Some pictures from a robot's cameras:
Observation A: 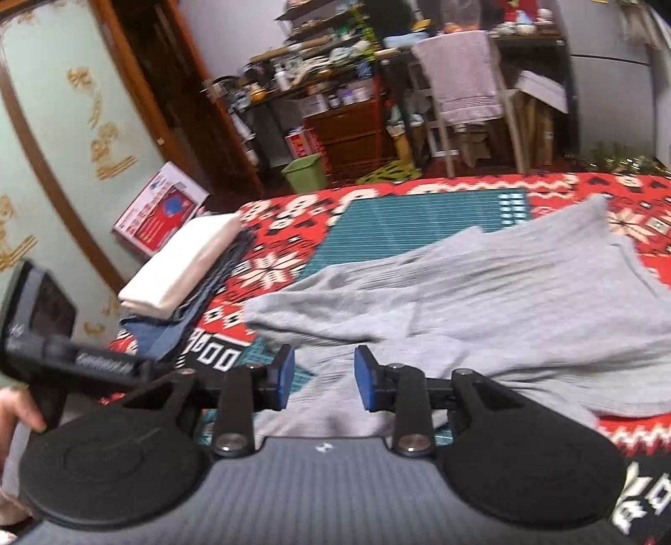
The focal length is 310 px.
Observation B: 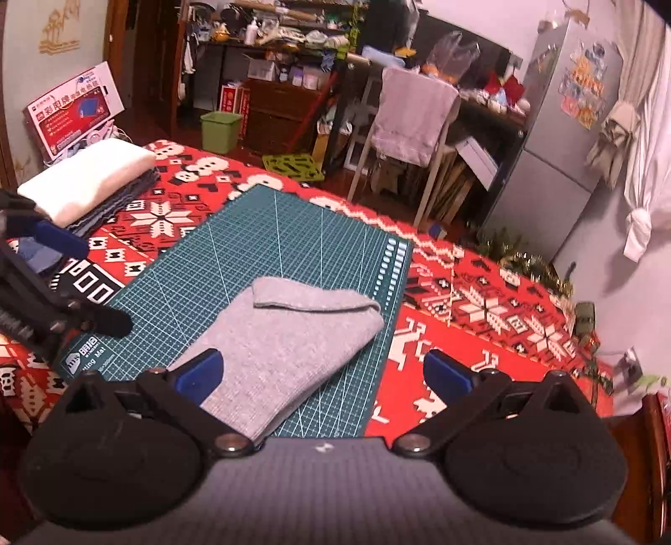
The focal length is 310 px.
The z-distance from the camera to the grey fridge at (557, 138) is 3.7 ft.
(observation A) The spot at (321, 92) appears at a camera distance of 5.7 ft.
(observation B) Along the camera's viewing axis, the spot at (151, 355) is 0.9 ft out.
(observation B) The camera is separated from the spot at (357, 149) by 6.4 ft.
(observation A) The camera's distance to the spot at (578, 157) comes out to 3.7 ft.
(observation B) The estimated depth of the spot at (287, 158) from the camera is 5.8 ft.
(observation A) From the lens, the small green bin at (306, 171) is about 6.3 ft away.
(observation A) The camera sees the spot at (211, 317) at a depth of 1.4 ft.
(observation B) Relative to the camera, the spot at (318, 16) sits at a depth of 5.1 ft.
